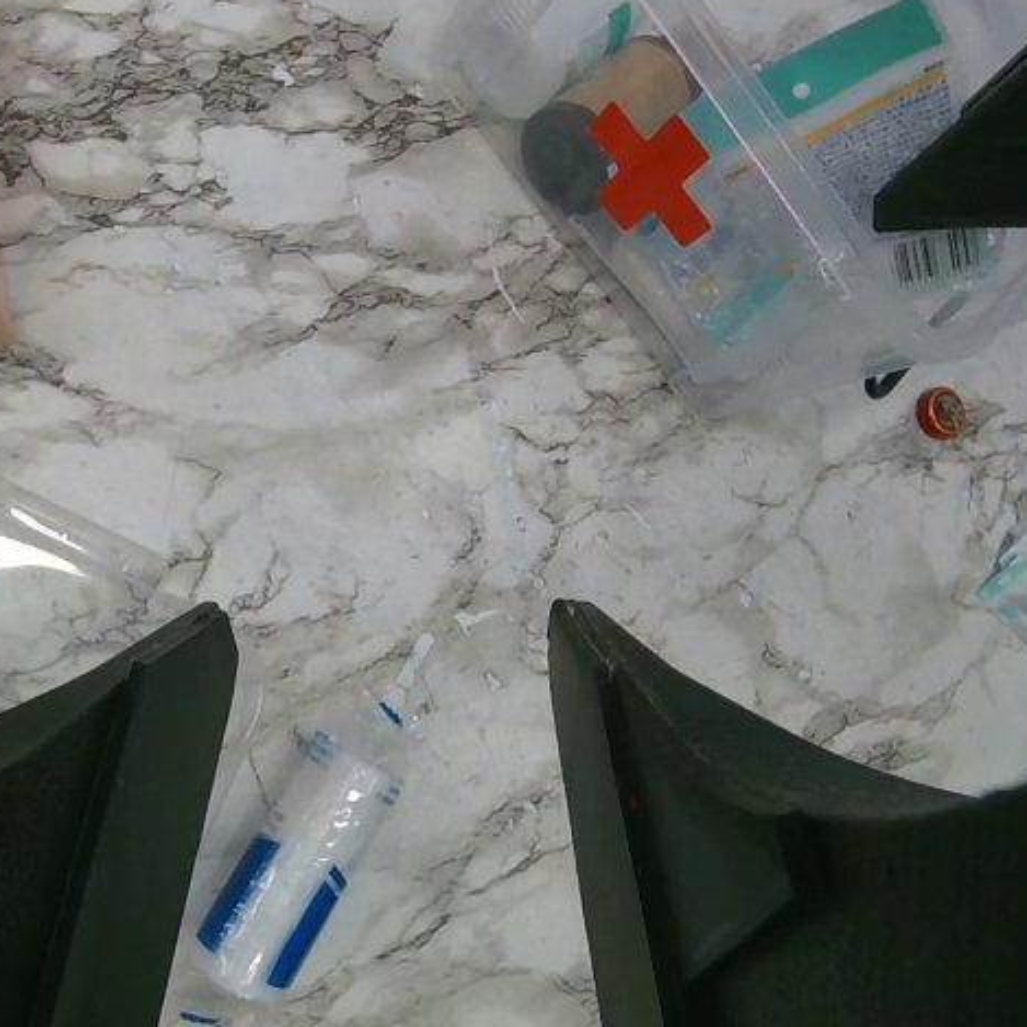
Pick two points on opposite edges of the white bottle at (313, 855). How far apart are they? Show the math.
Real size ≈ 3.2 cm
Edge pixels: (263, 828), (350, 875)
Apparent size = √((350 - 263)² + (875 - 828)²) = 99 px
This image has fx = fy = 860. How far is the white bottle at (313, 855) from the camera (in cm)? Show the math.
Depth = focal length × real size / apparent size = 860 × 3.2 / 99 = 27.8 cm
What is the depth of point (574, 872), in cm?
33.5
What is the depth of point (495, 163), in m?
0.358
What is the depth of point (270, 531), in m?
0.310
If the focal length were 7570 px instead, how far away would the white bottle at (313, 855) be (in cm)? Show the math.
Depth = focal length × real size / apparent size = 7570 × 3.2 / 99 = 244.7 cm
